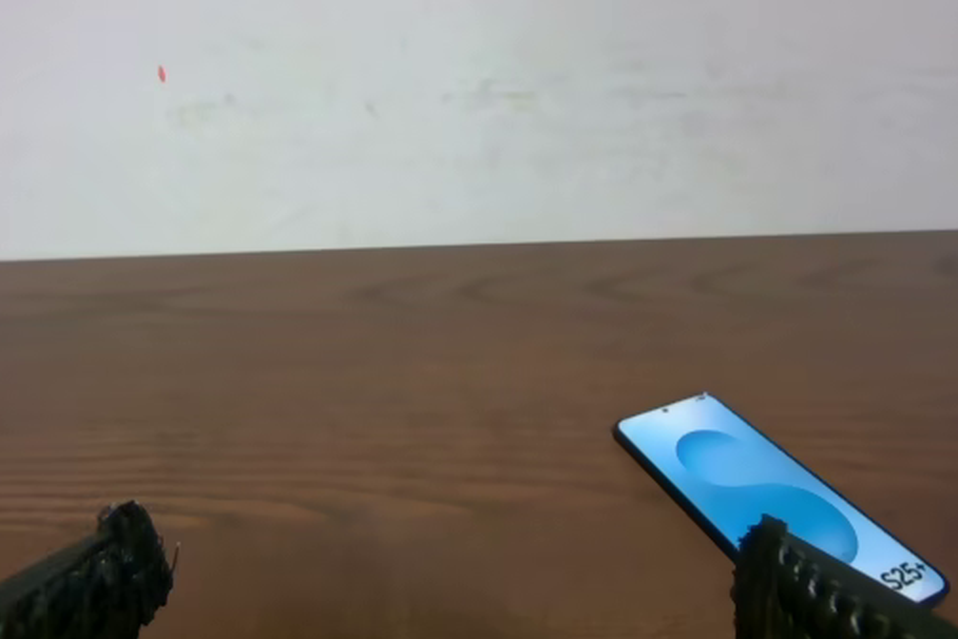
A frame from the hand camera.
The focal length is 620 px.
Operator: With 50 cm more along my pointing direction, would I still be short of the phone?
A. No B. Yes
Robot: A.
